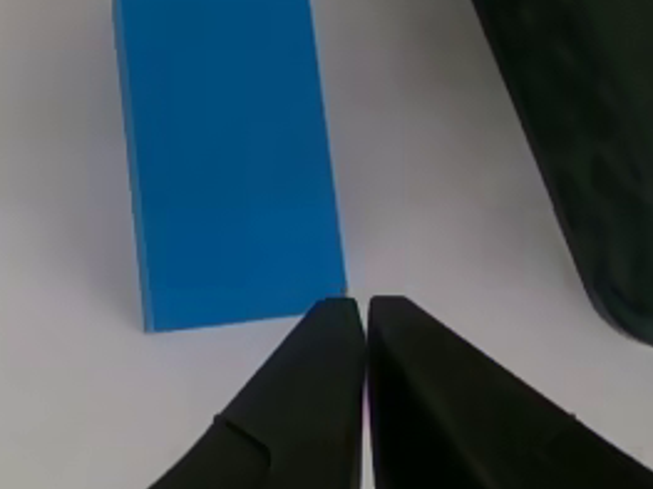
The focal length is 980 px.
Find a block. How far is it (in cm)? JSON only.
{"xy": [227, 132], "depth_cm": 20.2}
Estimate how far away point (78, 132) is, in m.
0.239
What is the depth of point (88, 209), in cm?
23.7
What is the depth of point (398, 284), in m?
0.246
